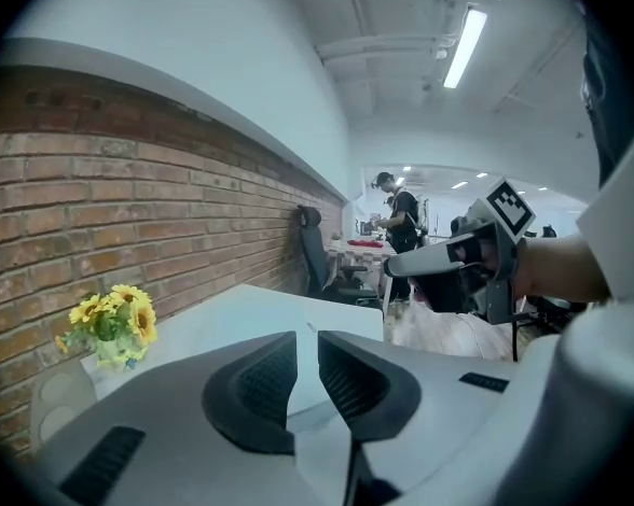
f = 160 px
3D distance between point (358,117) and point (352,227) = 6.9 ft
depth difference (point (352,227) farther than point (165,255)) = 8.3 ft
point (191,310) camera depth = 1.4 ft
point (330,225)–point (355,261) distance = 2.3 ft
camera depth of point (355,261) = 5.3 ft
point-to-point distance point (378,139)–point (191,310) = 11.0 ft
